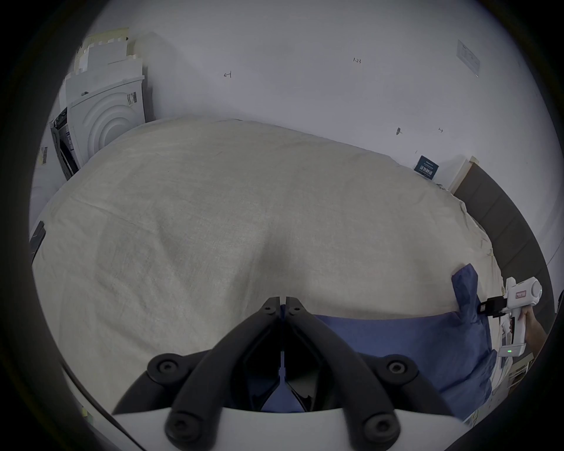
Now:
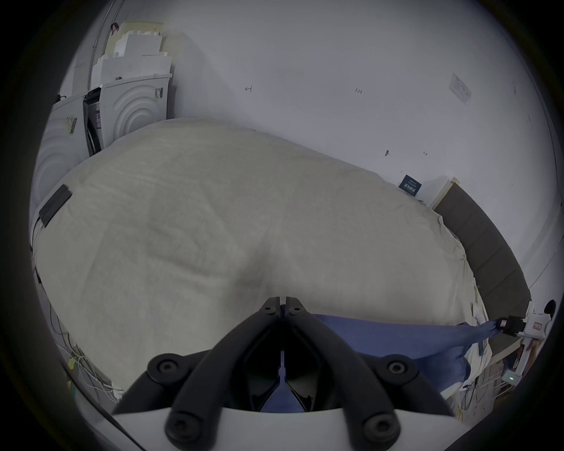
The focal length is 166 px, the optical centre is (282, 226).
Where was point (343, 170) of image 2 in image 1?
[348, 155]
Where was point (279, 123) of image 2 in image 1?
[266, 108]
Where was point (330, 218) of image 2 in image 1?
[334, 233]
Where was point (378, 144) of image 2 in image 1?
[386, 121]
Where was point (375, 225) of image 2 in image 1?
[397, 232]
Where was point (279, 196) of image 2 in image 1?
[255, 207]
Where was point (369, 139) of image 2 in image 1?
[376, 115]
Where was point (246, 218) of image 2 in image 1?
[202, 253]
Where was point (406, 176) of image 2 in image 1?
[422, 157]
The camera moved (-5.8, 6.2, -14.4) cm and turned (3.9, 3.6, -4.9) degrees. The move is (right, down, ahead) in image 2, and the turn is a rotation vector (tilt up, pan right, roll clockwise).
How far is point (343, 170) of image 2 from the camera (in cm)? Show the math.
In image 1: (348, 155)
Lens distortion: too large to triangulate
Depth ≈ 78.6 cm
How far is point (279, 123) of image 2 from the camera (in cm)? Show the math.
In image 1: (266, 108)
Lens distortion: too large to triangulate
Depth ≈ 93.1 cm
